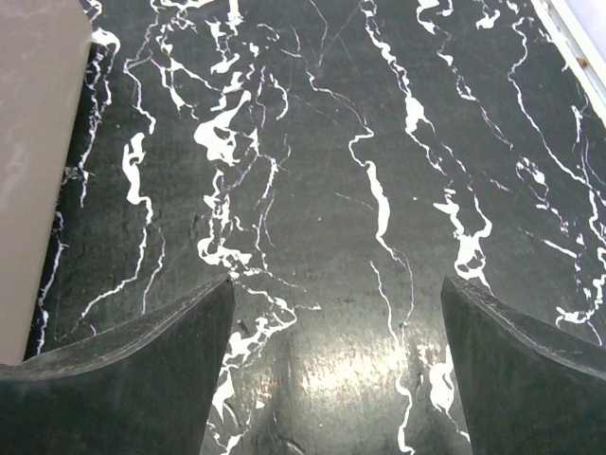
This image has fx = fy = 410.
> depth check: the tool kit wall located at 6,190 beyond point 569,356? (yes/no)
yes
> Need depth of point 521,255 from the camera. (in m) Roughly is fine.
0.21
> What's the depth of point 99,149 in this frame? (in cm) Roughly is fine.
27
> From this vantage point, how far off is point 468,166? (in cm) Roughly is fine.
23
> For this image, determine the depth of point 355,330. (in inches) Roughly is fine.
8
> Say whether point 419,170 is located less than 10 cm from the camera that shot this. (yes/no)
no
